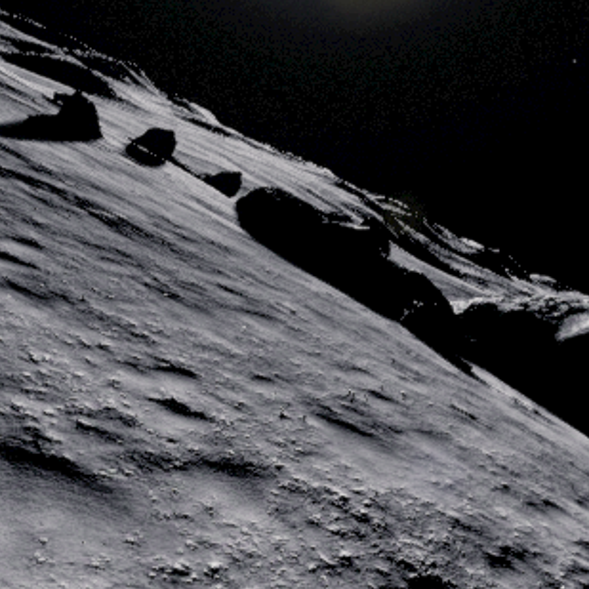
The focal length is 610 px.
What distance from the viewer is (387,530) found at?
6.16 m

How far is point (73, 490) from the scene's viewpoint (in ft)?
16.8

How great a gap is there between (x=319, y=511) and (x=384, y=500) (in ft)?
3.44

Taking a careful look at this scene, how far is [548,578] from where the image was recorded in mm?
6439

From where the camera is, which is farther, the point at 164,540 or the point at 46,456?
the point at 46,456

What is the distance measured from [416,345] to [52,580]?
12650mm

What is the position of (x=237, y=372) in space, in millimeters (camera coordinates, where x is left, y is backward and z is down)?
(715, -8834, 1139)

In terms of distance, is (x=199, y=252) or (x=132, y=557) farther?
(x=199, y=252)

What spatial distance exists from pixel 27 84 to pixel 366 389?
96.2 ft

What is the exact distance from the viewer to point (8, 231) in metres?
10.9

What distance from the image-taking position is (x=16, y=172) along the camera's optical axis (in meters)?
15.0

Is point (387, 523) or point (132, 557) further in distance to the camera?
point (387, 523)

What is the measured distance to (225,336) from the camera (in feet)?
33.1

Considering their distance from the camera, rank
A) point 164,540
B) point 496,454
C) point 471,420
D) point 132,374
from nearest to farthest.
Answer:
point 164,540
point 132,374
point 496,454
point 471,420

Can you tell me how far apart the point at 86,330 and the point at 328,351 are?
4566 mm

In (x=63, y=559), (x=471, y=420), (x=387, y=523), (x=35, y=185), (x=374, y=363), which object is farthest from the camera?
(x=35, y=185)

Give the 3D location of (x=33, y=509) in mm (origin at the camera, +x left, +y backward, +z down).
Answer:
(1808, -4782, 1578)

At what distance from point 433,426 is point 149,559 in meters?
6.19

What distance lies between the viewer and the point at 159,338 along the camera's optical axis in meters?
8.95

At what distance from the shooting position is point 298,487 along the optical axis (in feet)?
20.9

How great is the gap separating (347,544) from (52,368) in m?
3.58

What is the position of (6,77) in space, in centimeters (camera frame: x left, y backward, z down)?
(1233, -3112, -952)

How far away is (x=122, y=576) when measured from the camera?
4.40m
